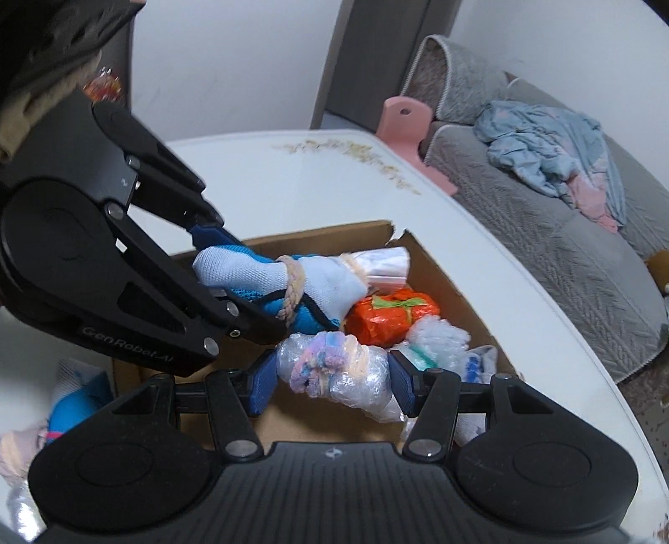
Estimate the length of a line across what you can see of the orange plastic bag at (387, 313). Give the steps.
Real size ≈ 3.6 cm
Edge pixels: (375, 295), (404, 337)
Apparent size = √((404 − 375)² + (337 − 295)²) = 51 px
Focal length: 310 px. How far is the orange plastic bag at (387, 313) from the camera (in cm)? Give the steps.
Distance = focal length × real size ÷ apparent size = 310 × 3.6 ÷ 51 = 21.9 cm
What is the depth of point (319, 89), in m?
1.158
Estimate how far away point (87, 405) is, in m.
0.115
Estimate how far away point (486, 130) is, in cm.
95.8
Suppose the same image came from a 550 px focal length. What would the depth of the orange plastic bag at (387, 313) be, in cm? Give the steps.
Distance = focal length × real size ÷ apparent size = 550 × 3.6 ÷ 51 = 38.8 cm
